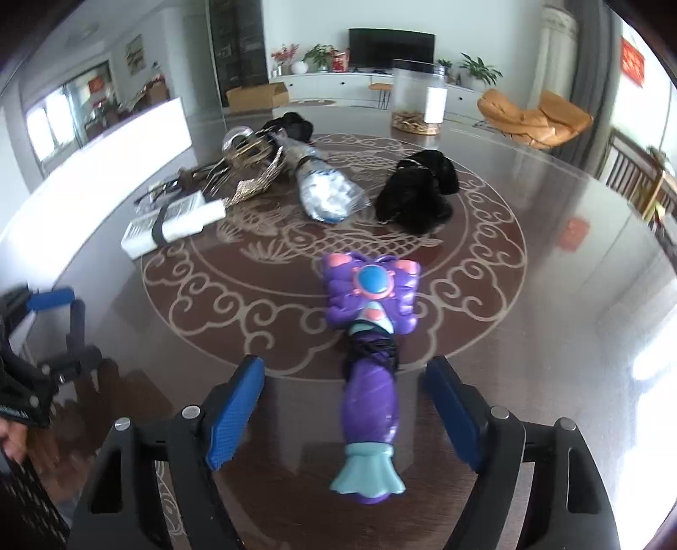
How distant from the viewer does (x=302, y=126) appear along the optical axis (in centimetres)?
28.8

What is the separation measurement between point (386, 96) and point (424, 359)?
2.952 metres

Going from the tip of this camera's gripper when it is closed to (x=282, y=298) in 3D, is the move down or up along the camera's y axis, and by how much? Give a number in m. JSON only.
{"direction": "up", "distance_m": 0.030}

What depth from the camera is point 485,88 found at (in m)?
1.774

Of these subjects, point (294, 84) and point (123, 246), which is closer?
point (123, 246)

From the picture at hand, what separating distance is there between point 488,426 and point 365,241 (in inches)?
5.68

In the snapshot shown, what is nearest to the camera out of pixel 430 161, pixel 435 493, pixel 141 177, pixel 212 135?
pixel 435 493

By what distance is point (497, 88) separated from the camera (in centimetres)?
177.8

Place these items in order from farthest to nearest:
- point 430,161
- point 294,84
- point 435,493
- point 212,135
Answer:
point 294,84
point 212,135
point 430,161
point 435,493

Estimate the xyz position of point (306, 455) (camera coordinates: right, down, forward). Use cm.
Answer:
(-1.6, 7.6, 9.9)

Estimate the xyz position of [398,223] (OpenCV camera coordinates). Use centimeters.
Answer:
(4.3, -4.9, 19.5)

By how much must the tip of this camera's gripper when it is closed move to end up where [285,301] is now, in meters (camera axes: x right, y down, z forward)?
(-0.035, -0.028, 0.023)

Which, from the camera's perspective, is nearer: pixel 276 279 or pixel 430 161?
pixel 276 279

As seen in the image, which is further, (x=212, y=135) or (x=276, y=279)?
(x=212, y=135)

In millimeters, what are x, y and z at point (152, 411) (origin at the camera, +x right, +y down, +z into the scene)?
(-109, 71, 106)

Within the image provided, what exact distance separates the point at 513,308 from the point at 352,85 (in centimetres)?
306.9

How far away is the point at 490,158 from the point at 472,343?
0.307m

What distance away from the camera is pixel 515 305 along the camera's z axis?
146 millimetres

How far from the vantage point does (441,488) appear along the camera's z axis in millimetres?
85

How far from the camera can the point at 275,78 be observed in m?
2.437

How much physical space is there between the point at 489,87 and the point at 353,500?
10.127 feet

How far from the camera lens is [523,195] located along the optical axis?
0.237m

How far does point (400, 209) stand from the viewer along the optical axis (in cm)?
17.9

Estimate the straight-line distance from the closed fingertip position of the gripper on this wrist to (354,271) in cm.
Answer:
4.5

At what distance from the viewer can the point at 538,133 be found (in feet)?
3.416

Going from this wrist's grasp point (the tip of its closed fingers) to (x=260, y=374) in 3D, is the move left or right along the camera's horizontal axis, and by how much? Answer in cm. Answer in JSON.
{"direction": "left", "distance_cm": 3.8}

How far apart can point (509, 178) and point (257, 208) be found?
29.8 centimetres
